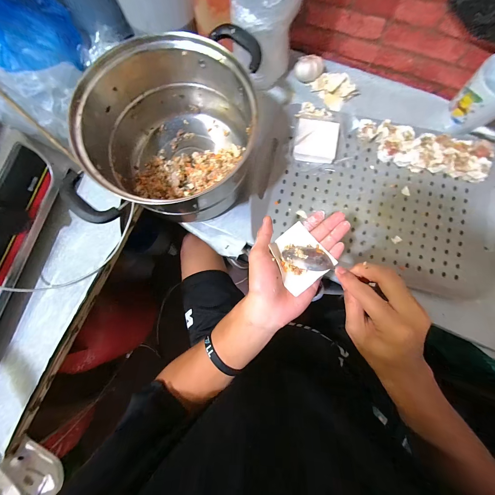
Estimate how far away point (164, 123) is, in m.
0.30
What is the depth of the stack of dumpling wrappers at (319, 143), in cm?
42.9
